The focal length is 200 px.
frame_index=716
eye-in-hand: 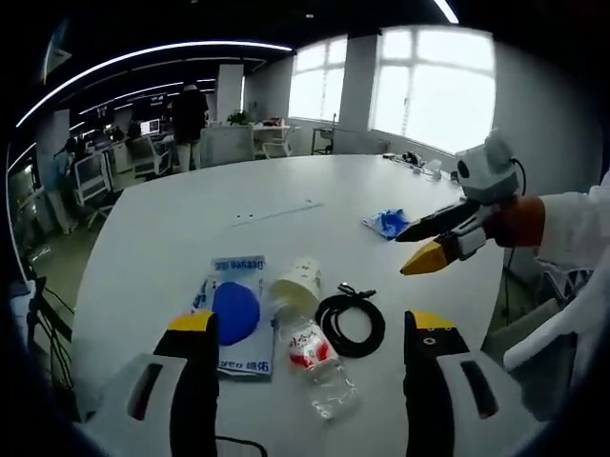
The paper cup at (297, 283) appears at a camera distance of 0.25 m.
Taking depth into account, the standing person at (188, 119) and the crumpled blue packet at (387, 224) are 2.55 m apart.
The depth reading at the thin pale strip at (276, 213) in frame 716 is 0.55 m.
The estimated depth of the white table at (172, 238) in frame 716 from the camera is 0.41 m.
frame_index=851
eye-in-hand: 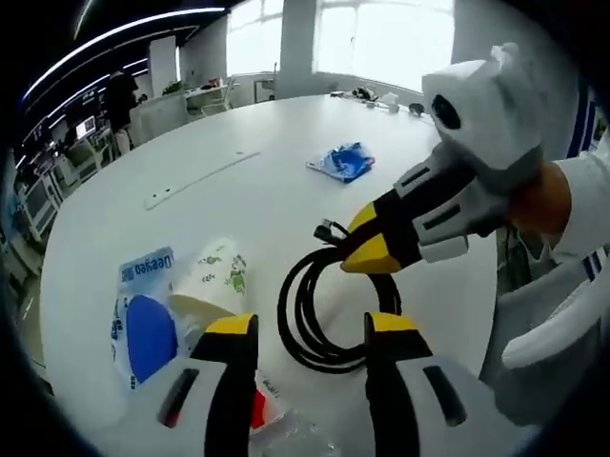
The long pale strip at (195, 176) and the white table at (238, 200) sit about 0.15 m from each other.
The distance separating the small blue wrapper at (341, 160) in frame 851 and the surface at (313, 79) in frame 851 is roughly 2.68 m.
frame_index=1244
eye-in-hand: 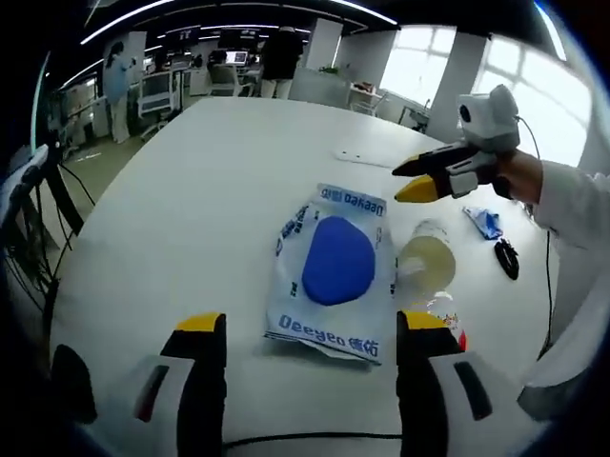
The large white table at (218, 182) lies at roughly 0.27 m from the camera.
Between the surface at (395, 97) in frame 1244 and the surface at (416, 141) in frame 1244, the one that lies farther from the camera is the surface at (395, 97) in frame 1244.
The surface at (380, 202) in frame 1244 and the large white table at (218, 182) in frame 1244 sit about 0.24 m from each other.
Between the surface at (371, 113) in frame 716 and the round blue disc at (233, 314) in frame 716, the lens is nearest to the round blue disc at (233, 314) in frame 716.
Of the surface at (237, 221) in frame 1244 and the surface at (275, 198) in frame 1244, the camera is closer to the surface at (237, 221) in frame 1244.
